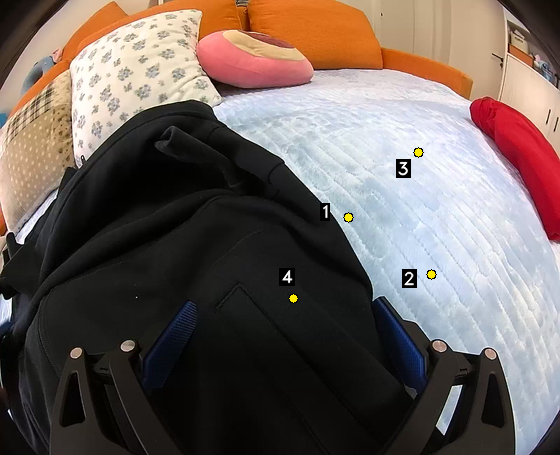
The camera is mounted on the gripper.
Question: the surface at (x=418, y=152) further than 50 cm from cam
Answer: no

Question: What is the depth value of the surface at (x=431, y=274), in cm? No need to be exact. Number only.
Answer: 11

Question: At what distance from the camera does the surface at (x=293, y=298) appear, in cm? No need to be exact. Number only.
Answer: 10

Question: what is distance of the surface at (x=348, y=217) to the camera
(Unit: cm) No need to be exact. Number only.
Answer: 15

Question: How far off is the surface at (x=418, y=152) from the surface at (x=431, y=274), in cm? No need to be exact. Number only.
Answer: 16

